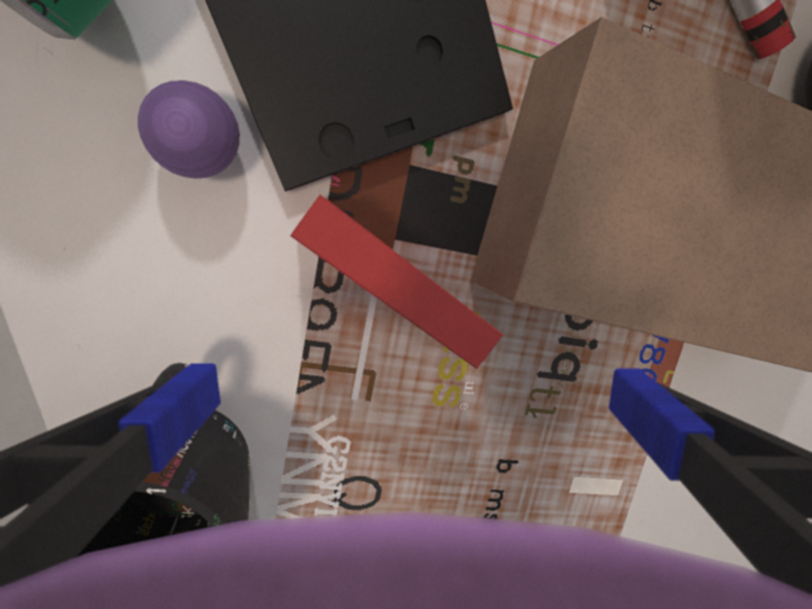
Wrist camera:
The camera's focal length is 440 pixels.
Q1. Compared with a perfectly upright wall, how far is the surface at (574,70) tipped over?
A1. 0 degrees

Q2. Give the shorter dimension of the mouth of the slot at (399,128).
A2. 0.6 cm

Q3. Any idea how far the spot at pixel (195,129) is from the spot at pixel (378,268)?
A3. 9.2 cm

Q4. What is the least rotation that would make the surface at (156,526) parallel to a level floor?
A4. 82 degrees

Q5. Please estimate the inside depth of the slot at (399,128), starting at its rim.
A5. 0.5 cm

